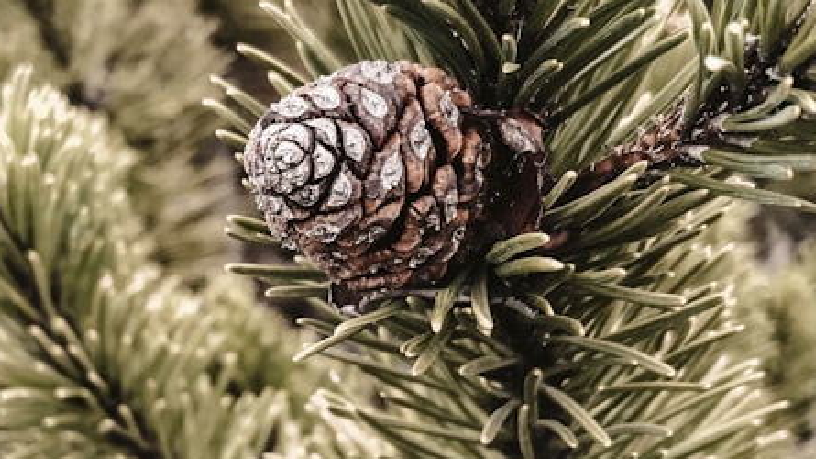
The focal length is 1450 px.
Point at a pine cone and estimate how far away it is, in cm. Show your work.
Pixel: (393, 175)
Edge pixels: (250, 175), (540, 179)
Size in the image = sqrt((540 - 250)^2 + (179 - 175)^2) = 290 px
Physical size: about 3.7 cm
Distance = focal length * physical size / size in the image = 1450 * 3.7 / 290 = 18.5 cm
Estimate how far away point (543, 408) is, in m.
0.226
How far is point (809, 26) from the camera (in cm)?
17.3
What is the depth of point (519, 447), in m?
0.236
